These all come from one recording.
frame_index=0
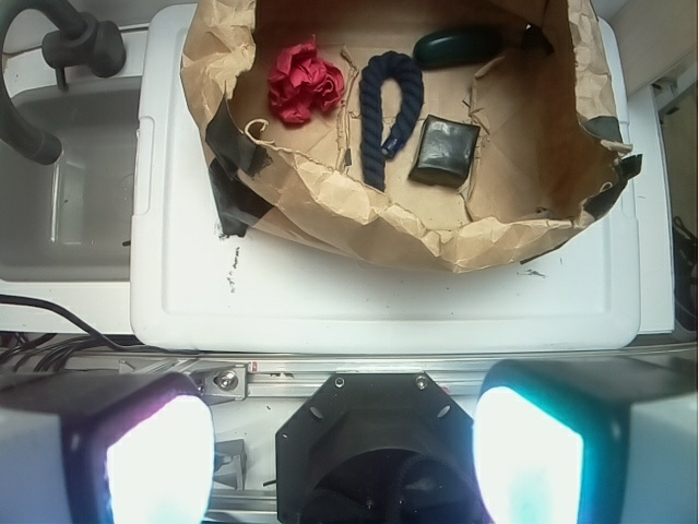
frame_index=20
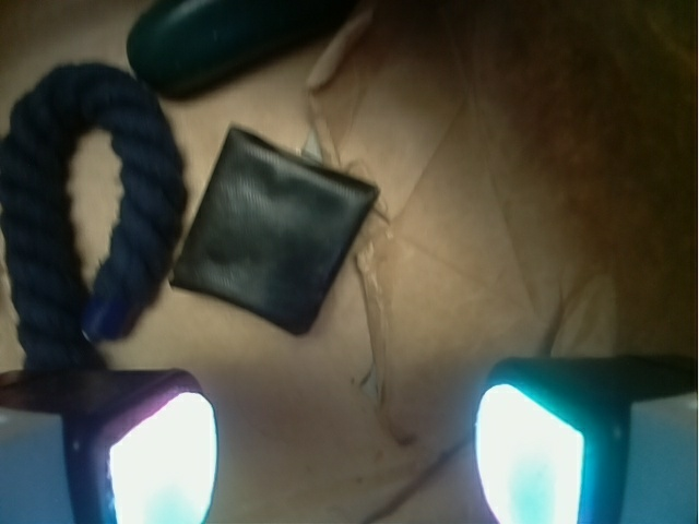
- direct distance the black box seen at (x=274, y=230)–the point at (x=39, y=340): 7.3 cm
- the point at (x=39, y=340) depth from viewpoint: 9.5 cm
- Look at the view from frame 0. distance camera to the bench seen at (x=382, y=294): 28.4 cm
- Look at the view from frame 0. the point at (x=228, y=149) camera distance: 18.0 cm
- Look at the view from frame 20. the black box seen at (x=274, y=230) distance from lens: 9.6 cm
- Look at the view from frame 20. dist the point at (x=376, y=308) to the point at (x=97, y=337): 8.5 cm
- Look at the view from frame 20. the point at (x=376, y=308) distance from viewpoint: 11.8 cm
